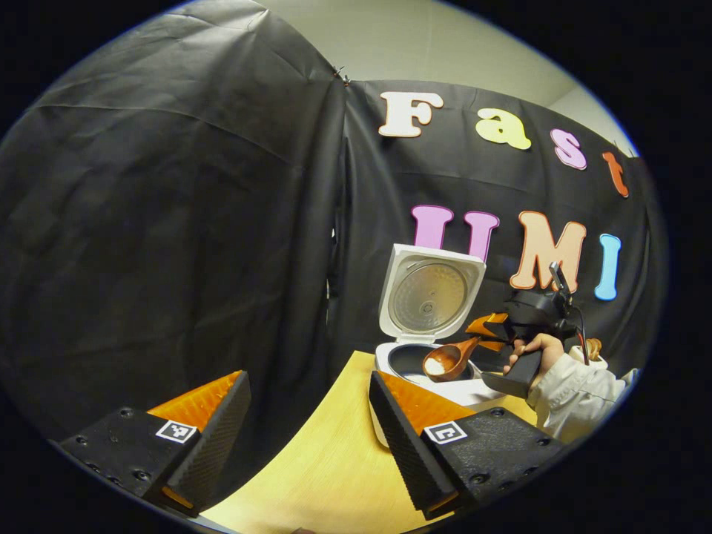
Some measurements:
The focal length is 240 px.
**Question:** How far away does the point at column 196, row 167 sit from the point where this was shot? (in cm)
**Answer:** 26.1 centimeters.

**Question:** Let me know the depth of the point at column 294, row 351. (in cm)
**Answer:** 76.7 centimeters.

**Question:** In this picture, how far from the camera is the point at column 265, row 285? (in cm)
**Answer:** 53.7 centimeters.

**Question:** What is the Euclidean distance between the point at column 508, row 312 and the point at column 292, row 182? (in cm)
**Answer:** 59.6 centimeters.

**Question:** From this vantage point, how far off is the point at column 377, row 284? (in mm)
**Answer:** 921 millimeters.

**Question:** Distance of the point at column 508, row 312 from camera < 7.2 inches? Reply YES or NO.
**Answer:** NO.

